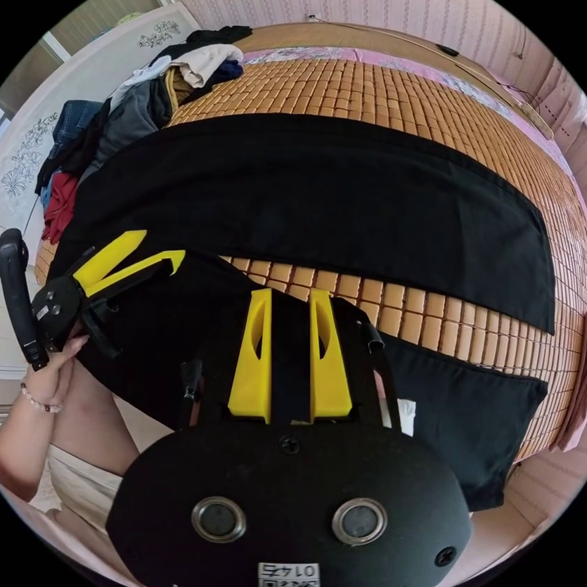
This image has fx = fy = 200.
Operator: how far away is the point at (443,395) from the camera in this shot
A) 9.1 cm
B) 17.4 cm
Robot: B
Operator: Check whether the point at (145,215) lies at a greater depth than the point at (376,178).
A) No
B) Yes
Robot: B
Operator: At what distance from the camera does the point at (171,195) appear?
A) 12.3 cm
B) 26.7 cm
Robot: B
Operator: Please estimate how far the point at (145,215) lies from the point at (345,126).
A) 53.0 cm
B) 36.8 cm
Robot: B
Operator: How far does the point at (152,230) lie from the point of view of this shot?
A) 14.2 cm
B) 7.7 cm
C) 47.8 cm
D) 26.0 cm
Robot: D
